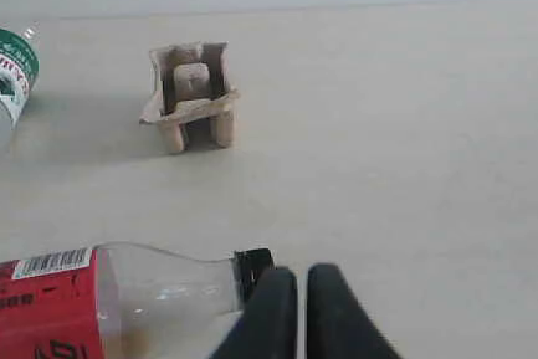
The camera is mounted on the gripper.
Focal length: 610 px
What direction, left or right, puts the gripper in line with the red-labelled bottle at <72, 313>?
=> left
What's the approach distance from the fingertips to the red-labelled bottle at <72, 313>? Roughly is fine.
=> 13cm
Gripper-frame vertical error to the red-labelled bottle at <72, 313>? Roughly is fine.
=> down 9cm
